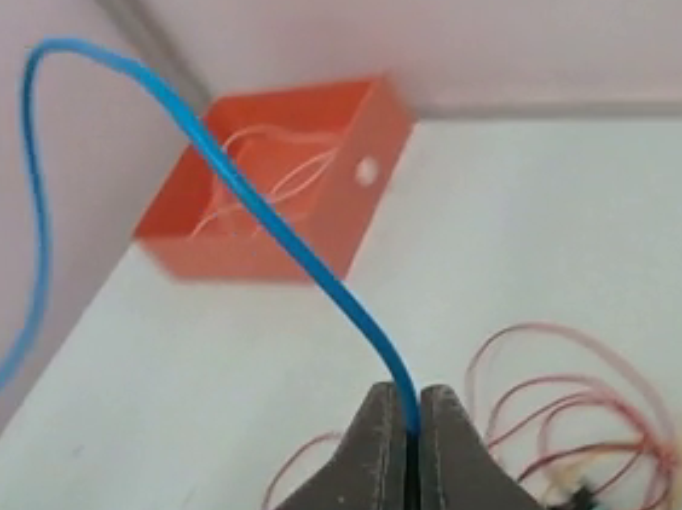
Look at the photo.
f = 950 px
Operator: the depth at point (596,479)? [centimeters]
Robot: 54.5
Operator: the depth at point (59,126)? [centimeters]
Robot: 93.1
Operator: the depth at point (344,105)? [centimeters]
Robot: 86.4
Operator: the depth at point (170,257)? [centimeters]
Robot: 84.3
Operator: the depth at point (107,39)? [centimeters]
Robot: 96.4
